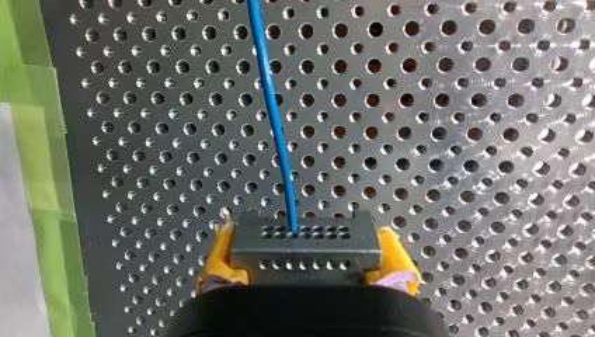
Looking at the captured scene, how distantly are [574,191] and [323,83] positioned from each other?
0.541ft

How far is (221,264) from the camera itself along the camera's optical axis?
0.373 ft

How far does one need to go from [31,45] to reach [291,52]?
0.580ft

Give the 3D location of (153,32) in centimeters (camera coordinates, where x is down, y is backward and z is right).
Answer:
(-9.4, -27.1, -9.3)

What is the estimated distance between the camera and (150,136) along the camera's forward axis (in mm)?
291

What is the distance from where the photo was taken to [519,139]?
250 mm

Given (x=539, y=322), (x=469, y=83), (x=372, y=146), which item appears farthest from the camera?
(x=539, y=322)

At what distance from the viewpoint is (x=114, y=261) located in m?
0.333

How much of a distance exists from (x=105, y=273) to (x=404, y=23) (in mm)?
286

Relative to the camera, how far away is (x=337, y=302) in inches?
3.17

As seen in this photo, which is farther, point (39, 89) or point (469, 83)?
point (39, 89)

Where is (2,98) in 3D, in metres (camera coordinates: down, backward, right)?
(-0.058, -0.301, -0.212)

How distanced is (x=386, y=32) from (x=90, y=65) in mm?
192

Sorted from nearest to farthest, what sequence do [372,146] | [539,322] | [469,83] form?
[469,83]
[372,146]
[539,322]

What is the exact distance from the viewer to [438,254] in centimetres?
28.3

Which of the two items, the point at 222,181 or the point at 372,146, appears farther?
the point at 222,181

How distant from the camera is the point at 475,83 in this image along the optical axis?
244 mm

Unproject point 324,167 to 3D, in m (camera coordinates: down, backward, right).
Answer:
(-0.008, -0.277, 0.017)

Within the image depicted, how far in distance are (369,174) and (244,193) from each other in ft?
0.284

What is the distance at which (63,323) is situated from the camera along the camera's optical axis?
14.36 inches

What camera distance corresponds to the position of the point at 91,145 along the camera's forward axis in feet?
0.988

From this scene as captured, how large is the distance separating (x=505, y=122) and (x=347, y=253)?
0.599ft

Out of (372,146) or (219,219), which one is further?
(219,219)
